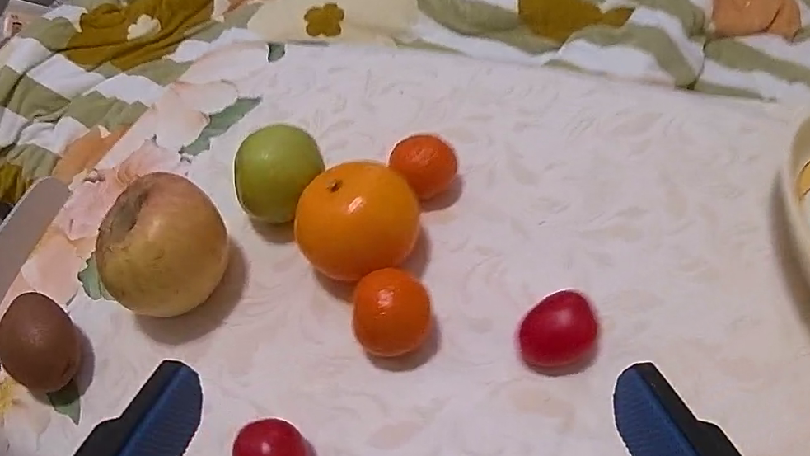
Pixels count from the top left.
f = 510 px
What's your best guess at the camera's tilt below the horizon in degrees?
51 deg
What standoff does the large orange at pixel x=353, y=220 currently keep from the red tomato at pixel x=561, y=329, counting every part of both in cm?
5.8 centimetres
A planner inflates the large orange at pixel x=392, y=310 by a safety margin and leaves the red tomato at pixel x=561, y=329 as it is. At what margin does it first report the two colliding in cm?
3.7 centimetres
